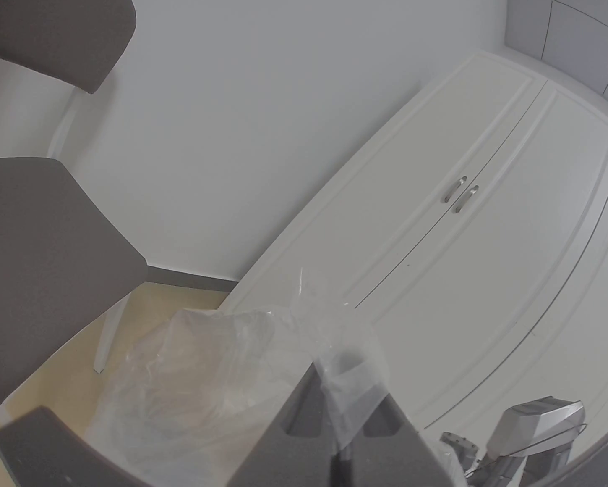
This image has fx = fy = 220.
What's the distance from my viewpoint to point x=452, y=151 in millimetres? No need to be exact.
569 mm

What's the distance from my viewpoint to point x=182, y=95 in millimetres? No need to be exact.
506 mm

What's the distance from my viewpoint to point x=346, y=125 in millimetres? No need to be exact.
878 mm

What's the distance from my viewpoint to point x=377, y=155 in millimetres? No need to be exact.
708 mm

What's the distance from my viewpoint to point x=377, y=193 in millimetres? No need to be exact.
672 mm

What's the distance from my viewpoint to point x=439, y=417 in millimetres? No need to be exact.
420 mm

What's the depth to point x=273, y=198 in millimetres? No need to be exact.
979 mm

